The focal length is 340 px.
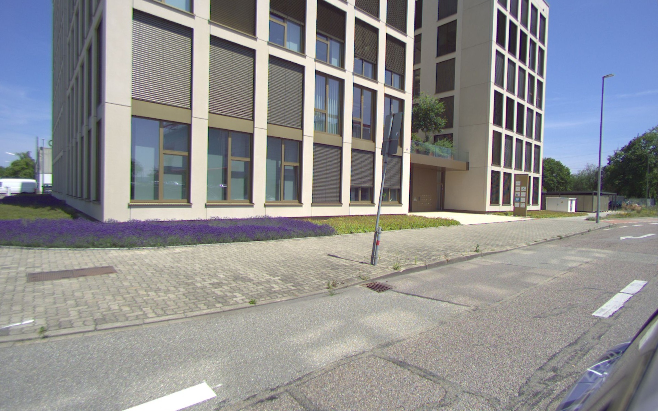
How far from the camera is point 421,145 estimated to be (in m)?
28.1

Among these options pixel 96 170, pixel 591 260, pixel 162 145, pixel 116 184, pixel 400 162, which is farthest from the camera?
pixel 400 162

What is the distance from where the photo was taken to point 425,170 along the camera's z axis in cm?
3079

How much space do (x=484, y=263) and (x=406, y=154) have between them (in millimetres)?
14071

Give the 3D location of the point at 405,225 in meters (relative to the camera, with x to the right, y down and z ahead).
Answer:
(3.75, 1.04, 15.70)

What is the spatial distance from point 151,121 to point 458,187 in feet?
89.9

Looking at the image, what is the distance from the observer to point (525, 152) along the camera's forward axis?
116 ft

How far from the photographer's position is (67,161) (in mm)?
23688

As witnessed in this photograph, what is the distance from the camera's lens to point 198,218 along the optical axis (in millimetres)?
12939

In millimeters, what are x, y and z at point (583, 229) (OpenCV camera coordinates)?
(13768, 1449, 18118)

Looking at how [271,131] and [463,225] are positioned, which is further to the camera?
[463,225]

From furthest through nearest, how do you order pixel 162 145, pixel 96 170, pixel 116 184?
pixel 96 170
pixel 162 145
pixel 116 184

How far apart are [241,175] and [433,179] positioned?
2157cm

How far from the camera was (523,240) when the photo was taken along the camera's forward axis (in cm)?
1328

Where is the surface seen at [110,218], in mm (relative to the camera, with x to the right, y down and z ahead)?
(-7185, 540, 11420)

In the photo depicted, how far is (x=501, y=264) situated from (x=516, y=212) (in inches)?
947

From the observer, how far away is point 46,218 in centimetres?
1050

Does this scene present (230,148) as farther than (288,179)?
No

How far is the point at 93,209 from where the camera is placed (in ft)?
43.2

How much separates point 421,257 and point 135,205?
9.73 m

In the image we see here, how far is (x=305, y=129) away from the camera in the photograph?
16.7 meters

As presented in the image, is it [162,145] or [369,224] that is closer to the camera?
[162,145]

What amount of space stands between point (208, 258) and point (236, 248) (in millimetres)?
1322
